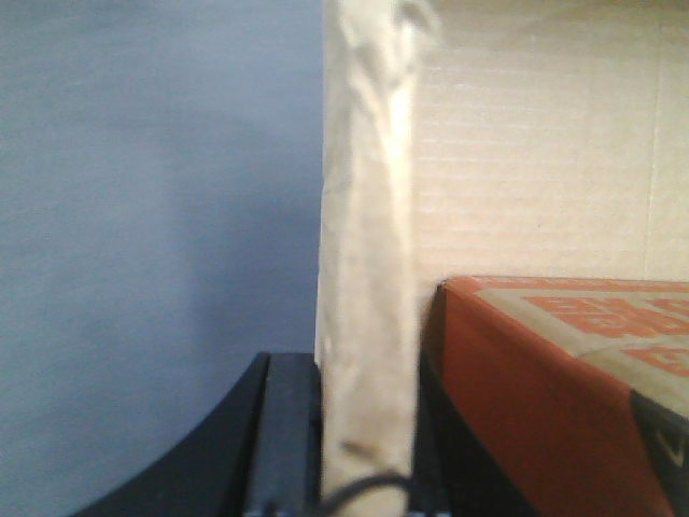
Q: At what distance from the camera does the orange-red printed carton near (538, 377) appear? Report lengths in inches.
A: 5.3 in.
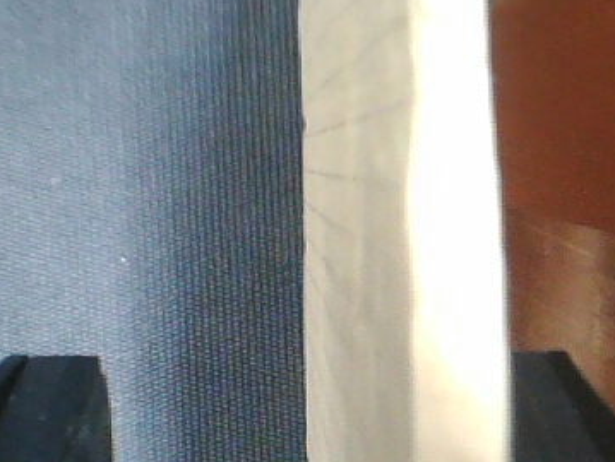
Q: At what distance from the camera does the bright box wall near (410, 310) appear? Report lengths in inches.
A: 3.0 in.
